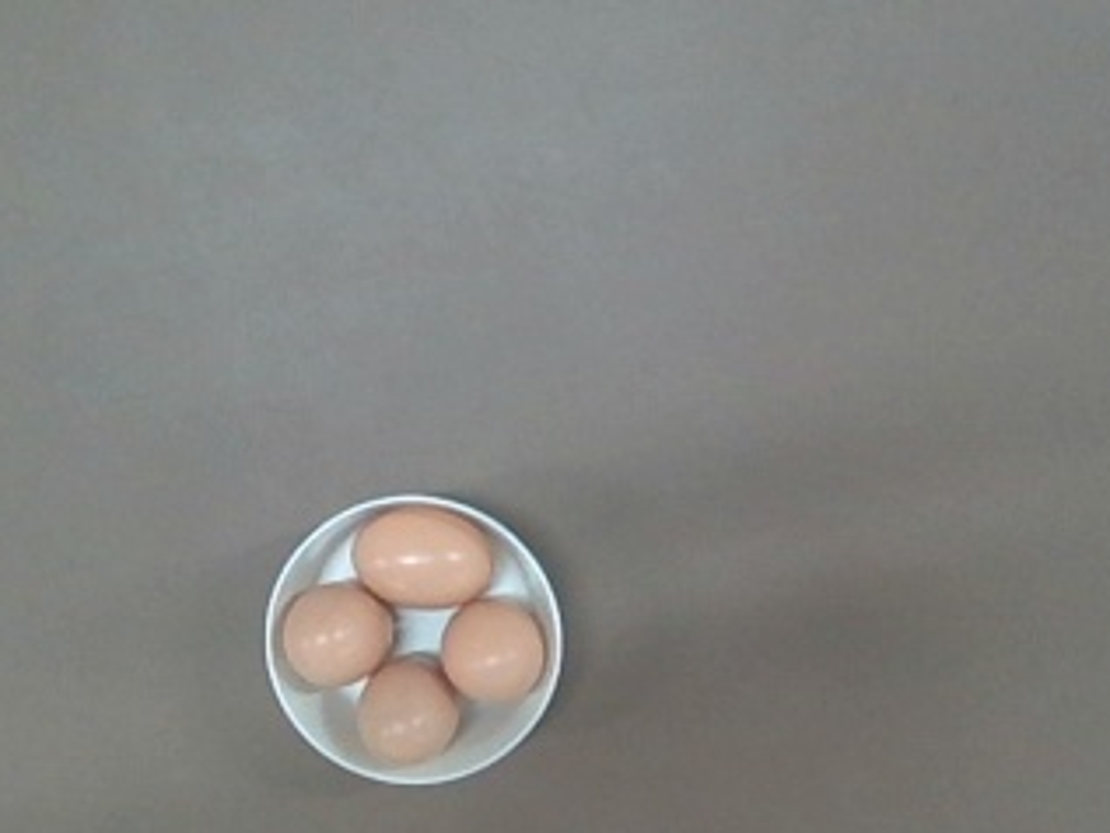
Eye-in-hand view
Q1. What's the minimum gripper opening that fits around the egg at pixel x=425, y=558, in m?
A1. 0.055

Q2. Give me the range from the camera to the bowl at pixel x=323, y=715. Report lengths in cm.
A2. 56.3

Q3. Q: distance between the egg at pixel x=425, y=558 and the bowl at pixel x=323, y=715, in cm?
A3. 8.2

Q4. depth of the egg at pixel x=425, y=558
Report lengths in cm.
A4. 54.3

